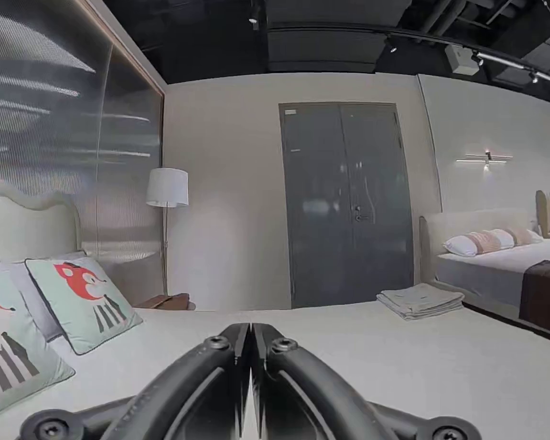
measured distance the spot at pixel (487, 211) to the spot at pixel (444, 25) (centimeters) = 252
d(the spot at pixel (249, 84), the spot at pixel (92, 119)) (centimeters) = 192
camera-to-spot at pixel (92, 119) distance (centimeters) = 158
